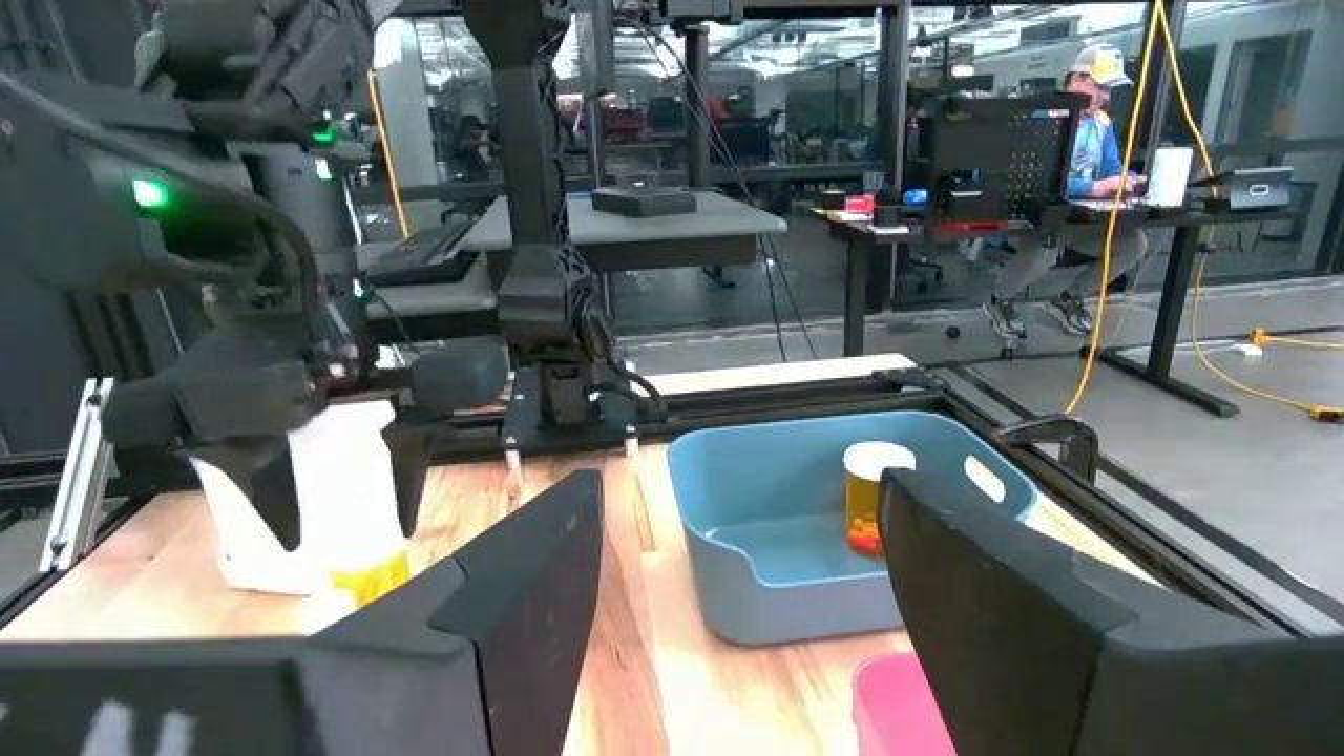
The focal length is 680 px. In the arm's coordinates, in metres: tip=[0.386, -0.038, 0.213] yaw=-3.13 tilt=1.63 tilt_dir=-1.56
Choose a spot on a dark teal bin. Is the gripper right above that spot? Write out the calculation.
Dark teal bin: at (786, 586)
Going straight down, the gripper lands: below the image
Gap right in the image ≈ 0.037 m
Gap up in the image ≈ 0.213 m
Image right, in the arm's axes = (cos(yaw), sin(yaw)) = (cos(-3.13), sin(-3.13)) = (-1.000, -0.012)
Image up, in the arm's axes = (-sin(yaw), cos(yaw)) = (0.012, -1.000)
Move = gap right · image right + gap up · image up = 0.037 · (-1.000, -0.012) + 0.213 · (0.012, -1.000) = (-0.034, -0.213) m
Goal = tip + move = (0.386, -0.038) + (-0.034, -0.213) = (0.352, -0.251) m
Length of the move = √((-0.034)² + (-0.213)²) = 0.216 m
Lined up (within 0.02 m)? 0.216 ≥ 0.02, so no
